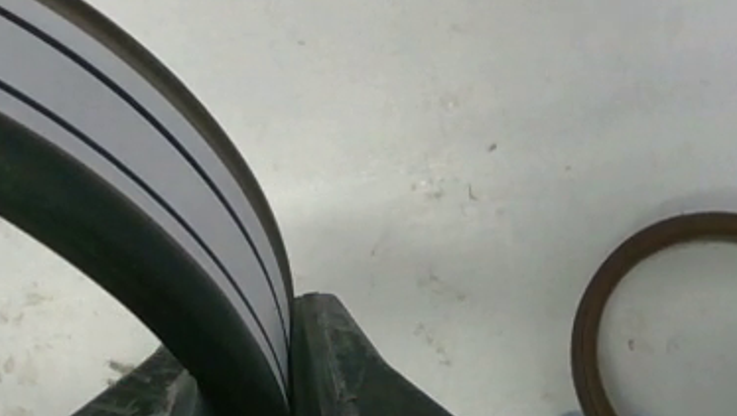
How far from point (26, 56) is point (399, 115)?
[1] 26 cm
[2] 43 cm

2

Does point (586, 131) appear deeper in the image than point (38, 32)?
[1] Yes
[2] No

1

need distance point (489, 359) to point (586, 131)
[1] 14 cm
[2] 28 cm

1

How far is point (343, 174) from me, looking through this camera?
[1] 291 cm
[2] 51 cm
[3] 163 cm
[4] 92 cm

2

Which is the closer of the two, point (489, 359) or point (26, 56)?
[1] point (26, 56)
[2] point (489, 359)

1

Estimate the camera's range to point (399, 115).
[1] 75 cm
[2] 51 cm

2

